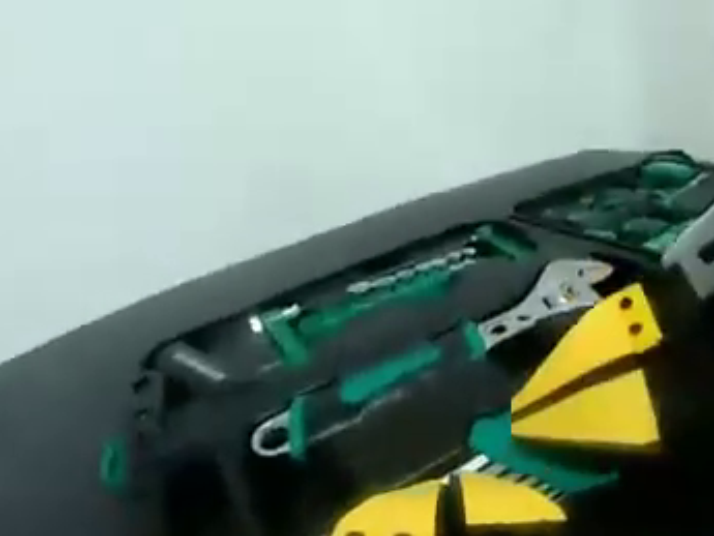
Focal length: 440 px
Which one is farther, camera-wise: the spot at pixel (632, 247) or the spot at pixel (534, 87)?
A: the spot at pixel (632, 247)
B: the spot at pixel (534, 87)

B

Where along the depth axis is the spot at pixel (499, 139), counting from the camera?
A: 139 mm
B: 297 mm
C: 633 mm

C

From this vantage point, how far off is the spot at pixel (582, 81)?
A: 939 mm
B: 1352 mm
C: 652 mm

C

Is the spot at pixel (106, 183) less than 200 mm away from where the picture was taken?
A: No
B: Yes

A

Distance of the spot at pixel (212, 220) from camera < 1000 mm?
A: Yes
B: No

A

